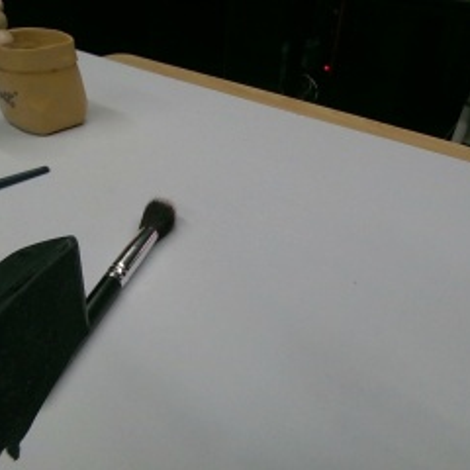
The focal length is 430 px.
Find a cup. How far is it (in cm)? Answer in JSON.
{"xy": [36, 75], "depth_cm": 36.3}
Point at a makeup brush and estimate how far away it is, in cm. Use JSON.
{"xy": [161, 214], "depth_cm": 26.9}
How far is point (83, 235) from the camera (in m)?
0.273
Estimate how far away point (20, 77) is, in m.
0.360
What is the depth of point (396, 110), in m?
1.703
